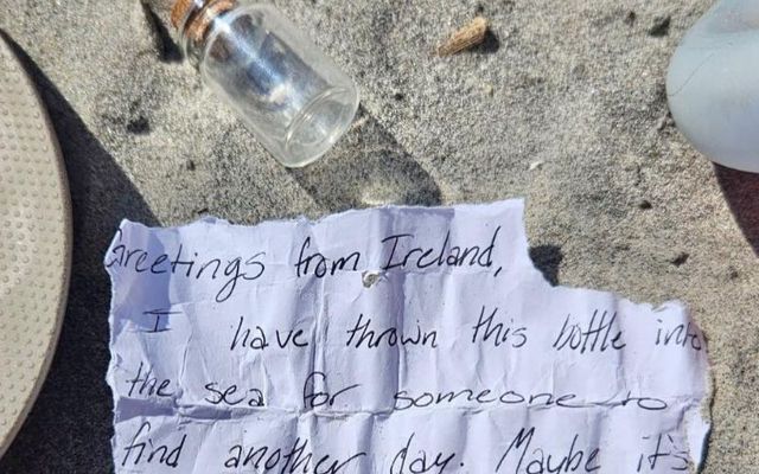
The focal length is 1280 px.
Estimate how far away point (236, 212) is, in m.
0.28
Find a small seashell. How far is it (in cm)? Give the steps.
Pixel: (465, 37)
Endpoints: (438, 55), (488, 23)
Apparent size = √((488 - 438)² + (55 - 23)²) = 59 px
Actual size ≈ 1.3 cm
Distance from the camera = focal length × actual size / apparent size = 1280 × 1.3 / 59 = 28.2 cm
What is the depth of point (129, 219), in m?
0.28
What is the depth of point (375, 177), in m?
0.28
